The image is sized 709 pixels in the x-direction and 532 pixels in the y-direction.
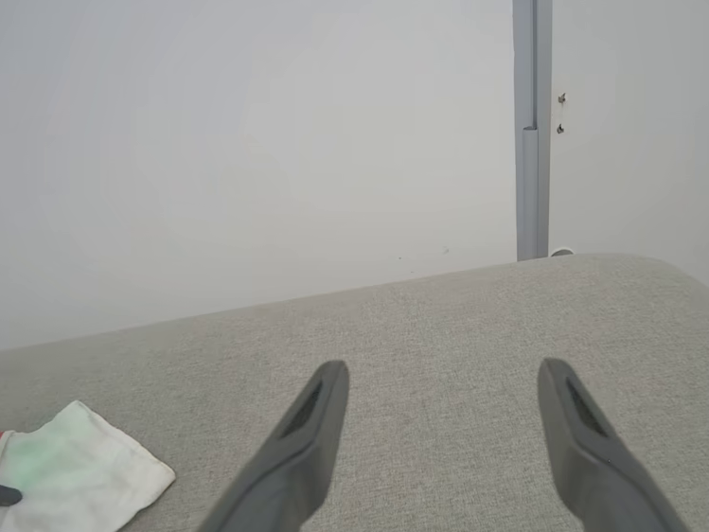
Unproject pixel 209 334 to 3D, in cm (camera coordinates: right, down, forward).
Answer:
(-12.7, 6.2, 44.2)

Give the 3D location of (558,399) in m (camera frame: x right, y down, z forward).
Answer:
(0.039, 0.026, 0.085)

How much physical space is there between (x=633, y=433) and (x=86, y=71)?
61.0 cm

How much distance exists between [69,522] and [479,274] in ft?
1.201

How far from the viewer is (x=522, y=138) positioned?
62.0cm

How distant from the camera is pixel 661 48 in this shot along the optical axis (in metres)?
0.614

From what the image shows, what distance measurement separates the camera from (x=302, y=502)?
0.086 metres

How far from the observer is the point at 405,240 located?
25.40 inches

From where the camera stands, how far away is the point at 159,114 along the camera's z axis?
0.568m

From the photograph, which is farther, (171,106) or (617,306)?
(171,106)

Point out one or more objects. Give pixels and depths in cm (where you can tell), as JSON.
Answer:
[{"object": "thin metal post", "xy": [524, 104]}, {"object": "garment", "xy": [74, 464], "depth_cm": 31.8}]

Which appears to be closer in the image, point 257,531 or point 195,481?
point 257,531

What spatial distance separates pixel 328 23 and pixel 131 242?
1.150ft

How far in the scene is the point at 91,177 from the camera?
590 mm

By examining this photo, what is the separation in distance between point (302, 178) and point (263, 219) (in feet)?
0.236

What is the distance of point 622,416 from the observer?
26.3cm

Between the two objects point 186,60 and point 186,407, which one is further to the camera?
point 186,60

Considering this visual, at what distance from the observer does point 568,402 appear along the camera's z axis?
83 millimetres
